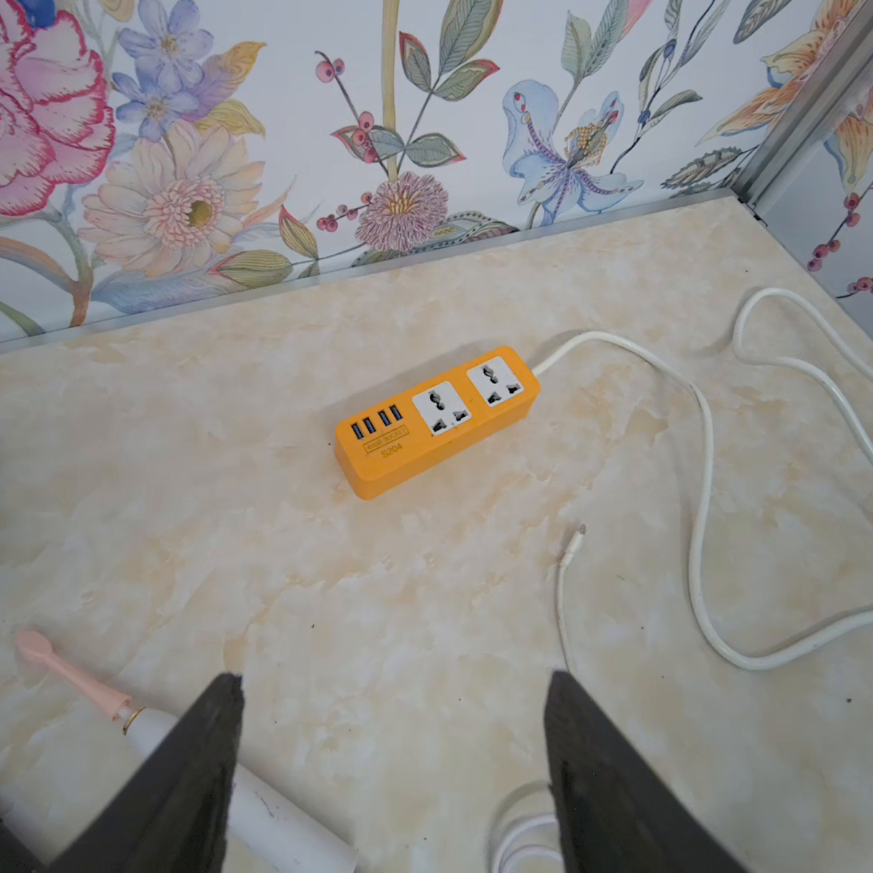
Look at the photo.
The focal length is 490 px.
Operator: Check whether the width of the orange power strip at (405, 434) is under 0.03 meters.
Options: Yes | No
Robot: No
Operator: What's the distance to the orange power strip at (405, 434) from the camera position?
Options: 0.20 meters | 0.35 meters
Robot: 0.35 meters
Operator: I'm curious how long the orange power strip at (405, 434) is.
Options: 0.28 meters | 0.49 meters | 0.16 meters | 0.84 meters
Robot: 0.16 meters
